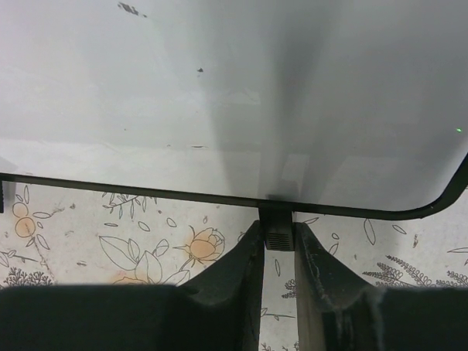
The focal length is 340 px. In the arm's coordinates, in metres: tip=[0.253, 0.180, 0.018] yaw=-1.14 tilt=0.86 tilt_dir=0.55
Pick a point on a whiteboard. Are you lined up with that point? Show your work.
Whiteboard: at (300, 100)
Going straight down, the gripper lands at: (280, 230)
Offset right in the image ~ 0.015 m
Offset up in the image ~ 0.043 m
Image right, in the arm's axes = (cos(yaw), sin(yaw)) = (cos(-1.14), sin(-1.14)) = (0.418, -0.909)
Image up, in the arm's axes = (-sin(yaw), cos(yaw)) = (0.909, 0.418)
Move = offset right * image right + offset up * image up = 0.015 * (0.418, -0.909) + 0.043 * (0.909, 0.418) = (0.045, 0.004) m
Goal = tip + move = (0.253, 0.180) + (0.045, 0.004) = (0.298, 0.184) m
Length of the move = sqrt(0.045**2 + 0.004**2) = 0.045 m
Lined up (within 0.02 m)? 0.045 >= 0.02, so no
